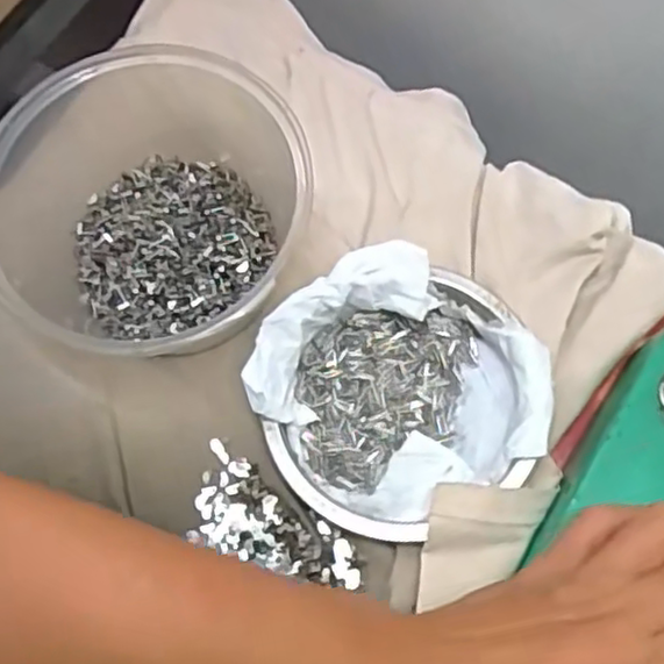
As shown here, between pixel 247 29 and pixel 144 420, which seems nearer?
pixel 144 420

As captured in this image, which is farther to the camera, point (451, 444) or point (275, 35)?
point (275, 35)

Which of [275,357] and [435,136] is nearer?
[275,357]

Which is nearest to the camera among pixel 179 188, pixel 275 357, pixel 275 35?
pixel 275 357

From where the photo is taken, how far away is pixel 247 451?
354 mm

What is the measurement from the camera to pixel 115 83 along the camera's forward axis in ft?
1.278

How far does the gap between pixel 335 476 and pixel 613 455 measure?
0.119 meters

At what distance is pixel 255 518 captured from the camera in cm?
34.5

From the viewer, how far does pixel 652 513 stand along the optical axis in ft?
0.847

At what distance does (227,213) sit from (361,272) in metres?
0.079

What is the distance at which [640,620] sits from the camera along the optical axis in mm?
232

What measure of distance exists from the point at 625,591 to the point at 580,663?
0.099 ft

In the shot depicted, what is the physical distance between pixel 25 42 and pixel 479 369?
33.5 cm

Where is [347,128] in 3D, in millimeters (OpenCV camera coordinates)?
(8, -112, 421)

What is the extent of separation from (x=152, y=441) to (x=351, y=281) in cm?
11.9

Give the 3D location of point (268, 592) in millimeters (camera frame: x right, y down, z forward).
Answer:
(-22, 89, 264)

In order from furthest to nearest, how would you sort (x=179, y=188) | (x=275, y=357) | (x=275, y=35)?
(x=275, y=35) → (x=179, y=188) → (x=275, y=357)

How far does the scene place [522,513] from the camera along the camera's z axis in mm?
318

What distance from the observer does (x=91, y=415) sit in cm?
36.4

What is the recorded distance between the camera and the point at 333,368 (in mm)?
372

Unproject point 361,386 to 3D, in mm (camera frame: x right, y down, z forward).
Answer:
(14, 26, 368)

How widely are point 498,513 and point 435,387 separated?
70mm

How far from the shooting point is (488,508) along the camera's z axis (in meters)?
0.317
